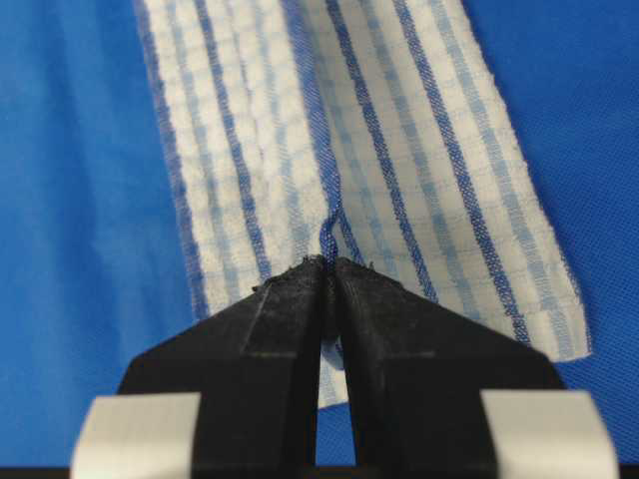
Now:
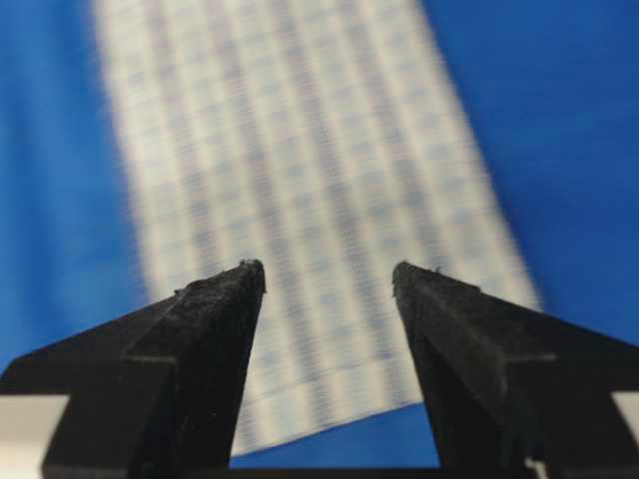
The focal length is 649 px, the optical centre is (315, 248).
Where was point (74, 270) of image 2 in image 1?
[114, 234]
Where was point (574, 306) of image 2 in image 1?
[606, 295]
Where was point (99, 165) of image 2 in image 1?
[143, 133]
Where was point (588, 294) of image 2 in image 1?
[620, 284]
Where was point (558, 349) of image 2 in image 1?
on the gripper
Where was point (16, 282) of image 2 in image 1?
[56, 243]
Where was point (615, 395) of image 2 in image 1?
on the gripper
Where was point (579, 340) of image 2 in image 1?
on the gripper
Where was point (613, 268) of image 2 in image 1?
out of view
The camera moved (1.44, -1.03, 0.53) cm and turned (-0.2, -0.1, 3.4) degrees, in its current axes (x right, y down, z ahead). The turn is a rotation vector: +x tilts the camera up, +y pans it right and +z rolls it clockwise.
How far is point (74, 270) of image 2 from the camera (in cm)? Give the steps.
Same point in image 1: (114, 234)
Lens distortion: small
Corrected for the turn = (114, 234) rotated by (0.2, 0.1, -3.4) degrees = (115, 244)
Disparity in x = 115 - 74 = 41 px
Pixels from centre = 115 - 315 = -200 px
Depth = (focal length × move right - pixels from centre × move ahead) / disparity = (649 × 1.44 - (-200) × 0.53) / 41 = (934.56 - (-106)) / 41 = 1040.56 / 41 = 25.4 cm
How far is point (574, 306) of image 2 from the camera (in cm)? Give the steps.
Same point in image 1: (606, 295)
Lens distortion: small
Corrected for the turn = (606, 295) rotated by (0.2, 0.1, -3.4) degrees = (610, 275)
Disparity in x = 610 - 574 = 36 px
Pixels from centre = 610 - 315 = 295 px
Depth = (focal length × move right - pixels from centre × move ahead) / disparity = (649 × 1.44 - 295 × 0.53) / 36 = (934.56 - 156.35) / 36 = 778.21 / 36 = 21.6 cm
